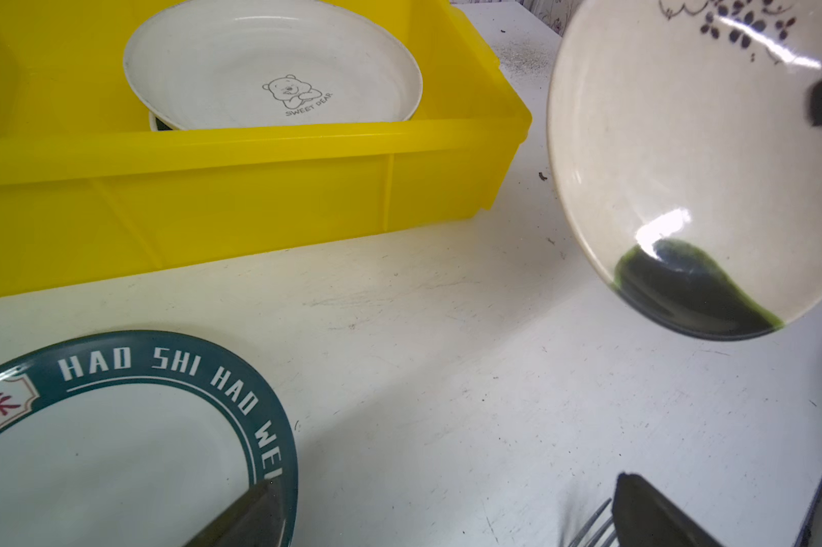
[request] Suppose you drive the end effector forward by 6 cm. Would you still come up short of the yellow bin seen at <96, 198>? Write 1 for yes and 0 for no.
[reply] 1
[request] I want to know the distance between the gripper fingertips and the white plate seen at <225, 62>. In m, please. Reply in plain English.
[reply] The white plate seen at <225, 62> lies roughly 0.340 m from the fingertips.
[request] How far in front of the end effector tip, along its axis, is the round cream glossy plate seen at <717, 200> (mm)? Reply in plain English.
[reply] Looking down the gripper's axis, the fingertips are behind the round cream glossy plate seen at <717, 200> by 107 mm.
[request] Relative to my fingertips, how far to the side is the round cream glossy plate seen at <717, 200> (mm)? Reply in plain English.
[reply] In the left-right direction, the round cream glossy plate seen at <717, 200> is displaced from the claw by 132 mm to the right.
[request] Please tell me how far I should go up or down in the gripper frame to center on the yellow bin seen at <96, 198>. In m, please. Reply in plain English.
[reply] The up/down offset of the yellow bin seen at <96, 198> from the tool axis, in the gripper frame, is 0.053 m up.
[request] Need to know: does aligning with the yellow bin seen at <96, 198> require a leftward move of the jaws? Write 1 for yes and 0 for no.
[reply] 1
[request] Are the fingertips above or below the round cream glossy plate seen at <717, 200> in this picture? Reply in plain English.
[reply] The fingertips appear below the round cream glossy plate seen at <717, 200> in the picture.
